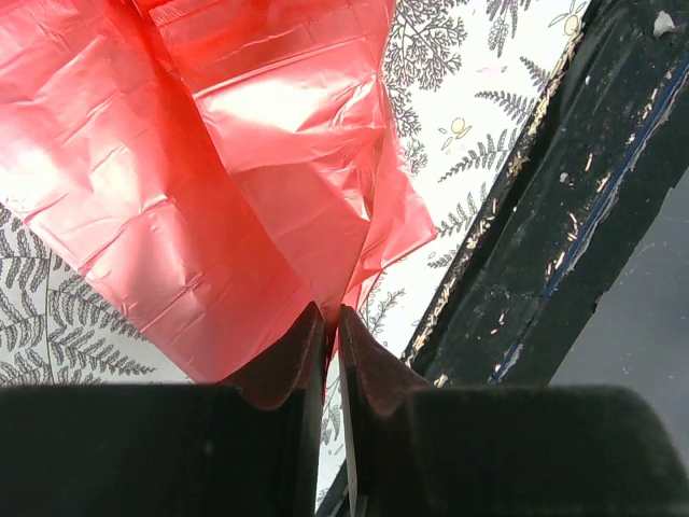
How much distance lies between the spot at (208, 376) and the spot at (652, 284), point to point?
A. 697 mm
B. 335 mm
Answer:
B
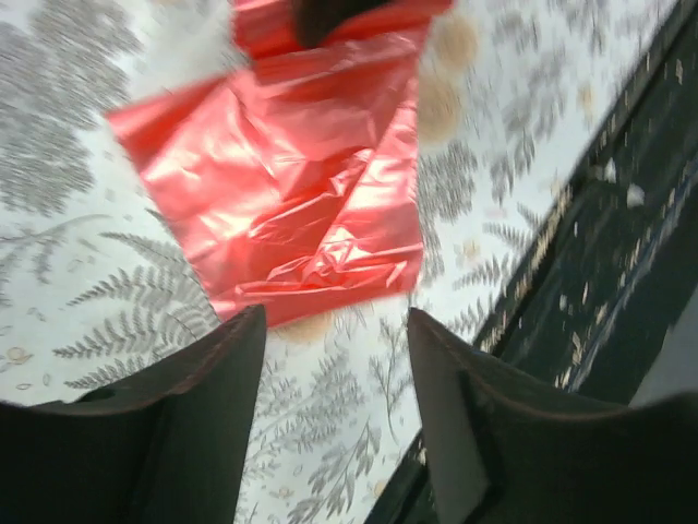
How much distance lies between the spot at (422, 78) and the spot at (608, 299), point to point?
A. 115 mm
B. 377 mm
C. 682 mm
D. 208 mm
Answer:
D
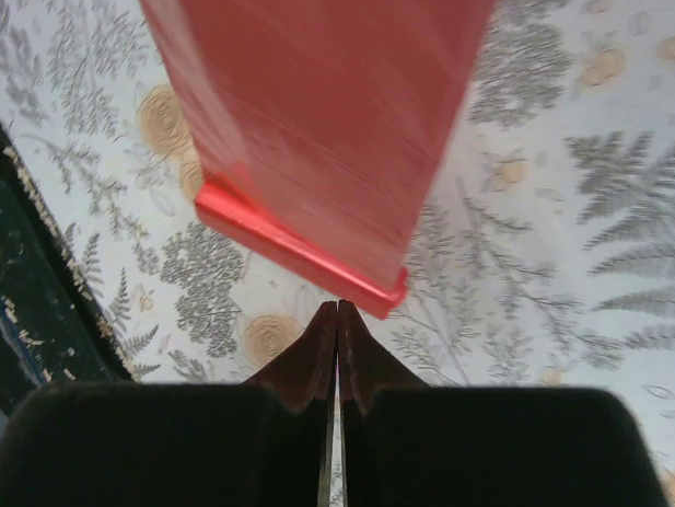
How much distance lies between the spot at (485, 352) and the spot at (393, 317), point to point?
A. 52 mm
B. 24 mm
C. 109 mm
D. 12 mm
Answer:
A
